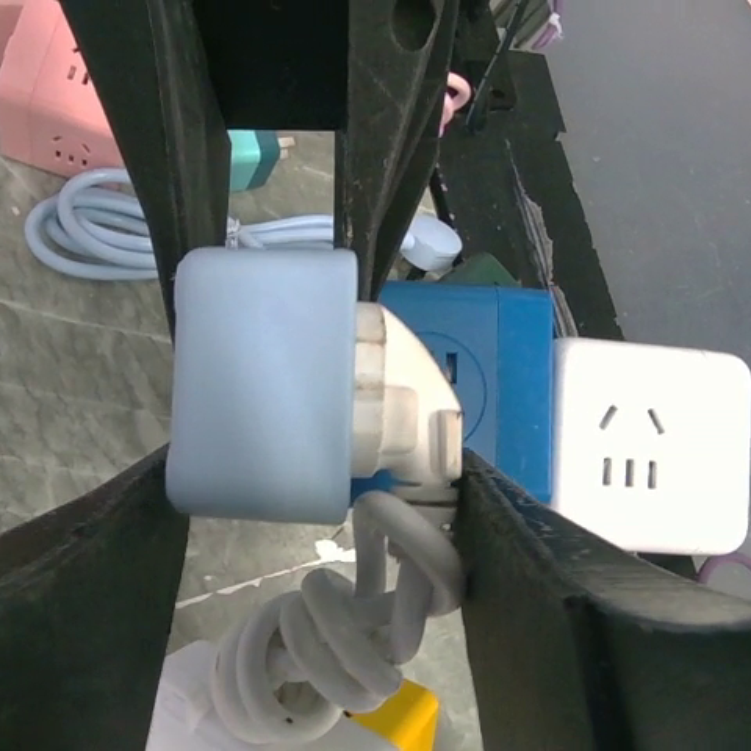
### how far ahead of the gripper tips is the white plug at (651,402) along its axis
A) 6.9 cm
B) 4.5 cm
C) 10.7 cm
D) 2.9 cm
D)

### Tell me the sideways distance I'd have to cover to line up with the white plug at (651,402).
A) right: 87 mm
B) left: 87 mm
A)

